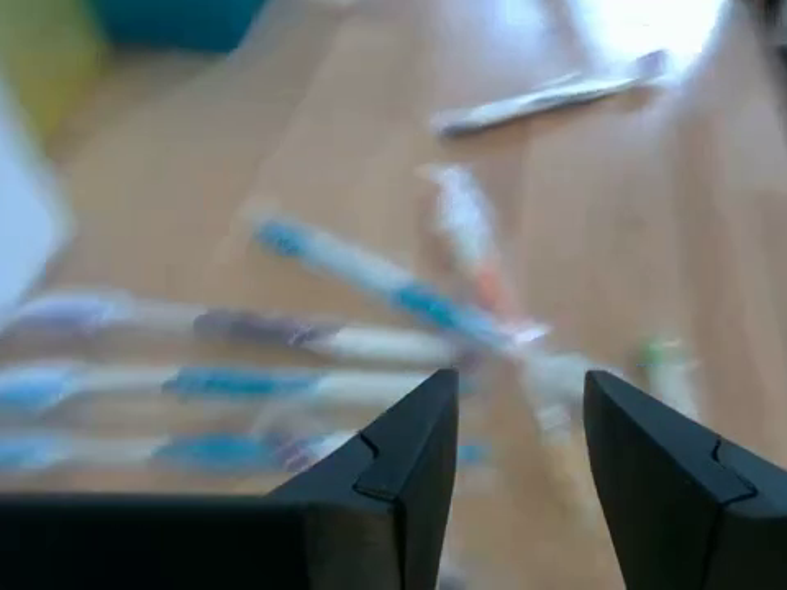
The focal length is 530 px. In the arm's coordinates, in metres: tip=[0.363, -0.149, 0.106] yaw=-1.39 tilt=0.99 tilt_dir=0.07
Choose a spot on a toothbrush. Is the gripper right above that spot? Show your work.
Toothbrush: pixel (74, 312)
Spot straight below the gripper: (450, 523)
Gap right in the picture ≈ -0.158 m
Gap up in the picture ≈ 0.076 m
Picture right, in the arm's axes = (cos(yaw), sin(yaw)) = (cos(-1.39), sin(-1.39)) = (0.180, -0.984)
Picture up, in the arm's axes = (-sin(yaw), cos(yaw)) = (0.984, 0.180)
Move = gap right × picture right + gap up × picture up = -0.158 × (0.180, -0.984) + 0.076 × (0.984, 0.180) = (0.046, 0.169) m
Goal = tip + move = (0.363, -0.149) + (0.046, 0.169) = (0.409, 0.020) m
Length of the move = √(0.046² + 0.169²) = 0.175 m
Lined up (within 0.02 m)? 0.175 ≥ 0.02, so no
